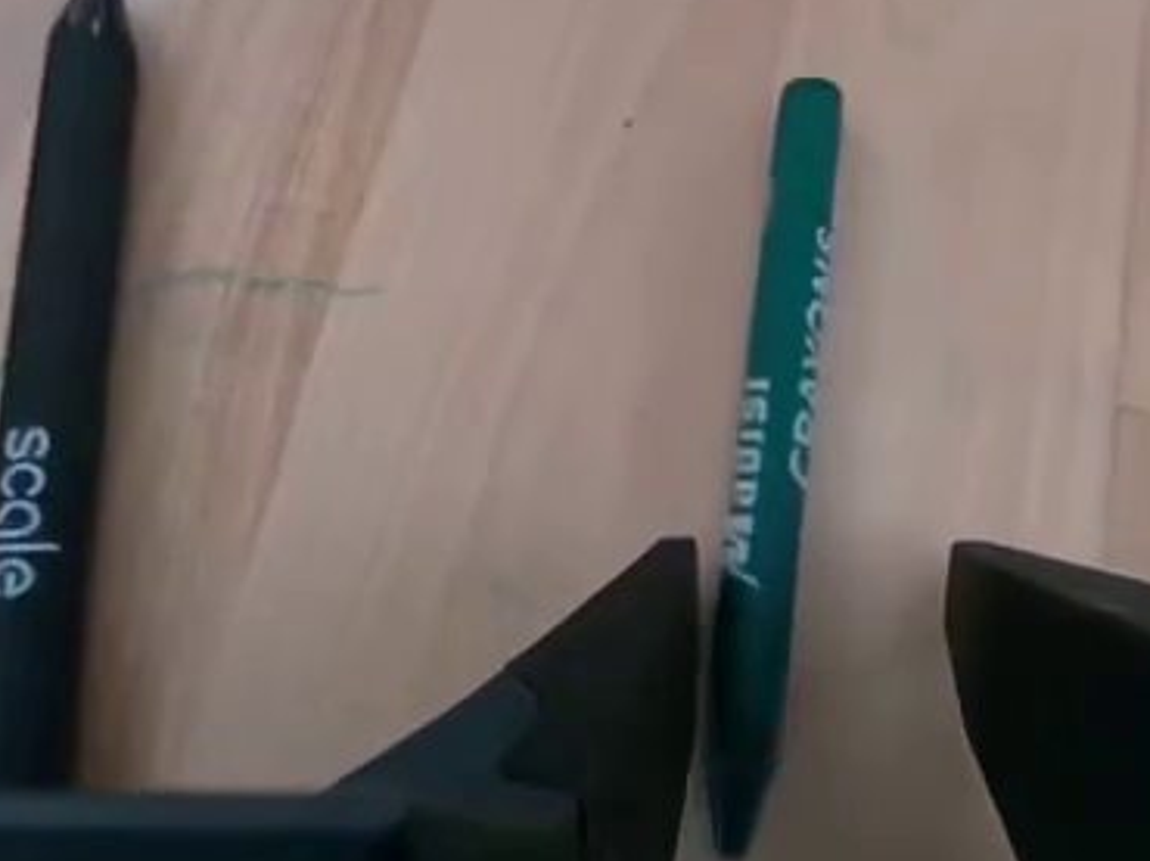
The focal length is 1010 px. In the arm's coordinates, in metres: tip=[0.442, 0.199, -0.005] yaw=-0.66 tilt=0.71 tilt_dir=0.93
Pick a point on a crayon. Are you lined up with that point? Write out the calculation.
Crayon: at (769, 424)
Going straight down, the gripper lands at: (826, 617)
Gap right in the image ≈ -0.007 m
Gap up in the image ≈ 0.020 m
Image right, in the arm's axes = (cos(yaw), sin(yaw)) = (cos(-0.66), sin(-0.66)) = (0.790, -0.613)
Image up, in the arm's axes = (-sin(yaw), cos(yaw)) = (0.613, 0.790)
Move = gap right × image right + gap up × image up = -0.007 × (0.790, -0.613) + 0.020 × (0.613, 0.790) = (0.007, 0.020) m
Goal = tip + move = (0.442, 0.199) + (0.007, 0.020) = (0.449, 0.219) m
Length of the move = √(0.007² + 0.020²) = 0.021 m
Lined up (within 0.02 m)? 0.021 ≥ 0.02, so no
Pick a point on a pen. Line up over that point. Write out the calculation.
Pen: at (45, 374)
Going straight down, the gripper lands at: (826, 617)
Gap right in the image ≈ -0.088 m
Gap up in the image ≈ 0.025 m
Image right, in the arm's axes = (cos(yaw), sin(yaw)) = (cos(-0.66), sin(-0.66)) = (0.790, -0.613)
Image up, in the arm's axes = (-sin(yaw), cos(yaw)) = (0.613, 0.790)
Move = gap right × image right + gap up × image up = -0.088 × (0.790, -0.613) + 0.025 × (0.613, 0.790) = (-0.054, 0.074) m
Goal = tip + move = (0.442, 0.199) + (-0.054, 0.074) = (0.388, 0.273) m
Length of the move = √((-0.054)² + 0.074²) = 0.092 m
Lined up already (within 0.02 m)? 0.092 ≥ 0.02, so no
